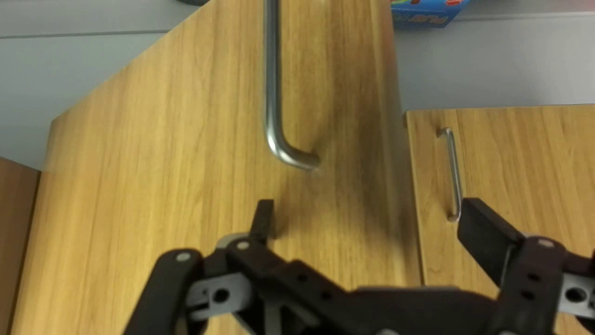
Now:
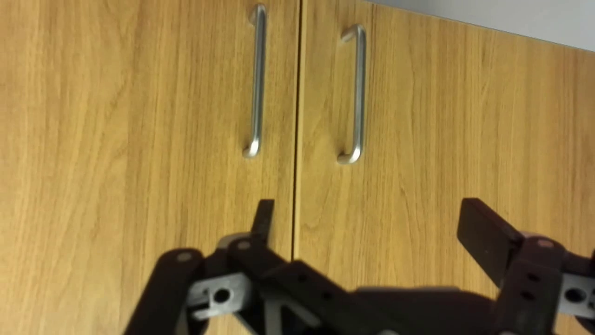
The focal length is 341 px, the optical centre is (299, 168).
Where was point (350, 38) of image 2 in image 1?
[443, 135]
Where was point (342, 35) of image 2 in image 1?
[437, 135]
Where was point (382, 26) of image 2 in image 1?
[467, 122]
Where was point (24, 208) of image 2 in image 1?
hidden
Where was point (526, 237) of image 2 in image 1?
on the gripper
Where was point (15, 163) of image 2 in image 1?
hidden
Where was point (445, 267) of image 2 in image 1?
hidden
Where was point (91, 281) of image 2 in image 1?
hidden
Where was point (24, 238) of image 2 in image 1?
hidden
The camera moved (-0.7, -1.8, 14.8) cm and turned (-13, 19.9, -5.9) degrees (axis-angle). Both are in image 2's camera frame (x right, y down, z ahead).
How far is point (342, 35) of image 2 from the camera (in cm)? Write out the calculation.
In image 1: (437, 135)
Lens distortion: small
With the camera's turn undone = (437, 135) rotated by (13, -19.9, 5.9) degrees = (321, 67)
Shift in y = 67 − 35 = 32 px
Pixels from centre = 67 − 168 = -101 px
Depth = (focal length × move down − pixels from centre × move ahead) / shift = (341 × (-1.8) − (-101) × 14.8) / 32 = (-613.8 − (-1494.8)) / 32 = 881 / 32 = 27.5 cm
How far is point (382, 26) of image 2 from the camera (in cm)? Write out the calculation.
In image 1: (467, 122)
Lens distortion: small
With the camera's turn undone = (467, 122) rotated by (13, -19.9, 5.9) degrees = (349, 59)
Shift in x = 349 − 382 = -33 px
Pixels from centre = 349 − 299 = 50 px
Depth = (focal length × move right − pixels from centre × move ahead) / shift = (341 × (-0.7) − 50 × 14.8) / (-33) = (-238.7 − 740) / (-33) = -978.7 / (-33) = 29.7 cm
